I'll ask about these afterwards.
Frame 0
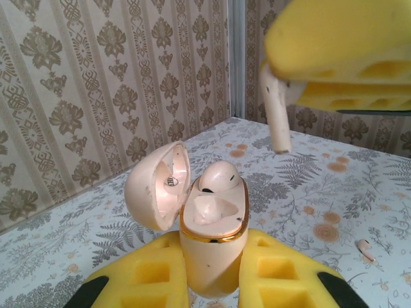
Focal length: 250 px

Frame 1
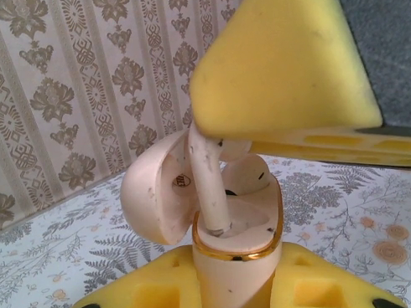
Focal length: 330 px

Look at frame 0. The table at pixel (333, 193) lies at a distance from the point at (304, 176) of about 7.4 centimetres.
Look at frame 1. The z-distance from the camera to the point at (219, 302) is 7.5 centimetres.
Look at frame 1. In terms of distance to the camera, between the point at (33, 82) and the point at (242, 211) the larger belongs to the point at (33, 82).
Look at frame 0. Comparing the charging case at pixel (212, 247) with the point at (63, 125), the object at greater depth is the point at (63, 125).
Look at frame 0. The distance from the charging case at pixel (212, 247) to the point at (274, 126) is 3.9 centimetres.
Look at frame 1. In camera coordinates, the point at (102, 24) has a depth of 55.8 centimetres.
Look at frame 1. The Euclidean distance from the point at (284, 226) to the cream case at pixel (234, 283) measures 40.4 centimetres.
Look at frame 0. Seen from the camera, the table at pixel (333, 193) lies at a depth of 49.4 centimetres.
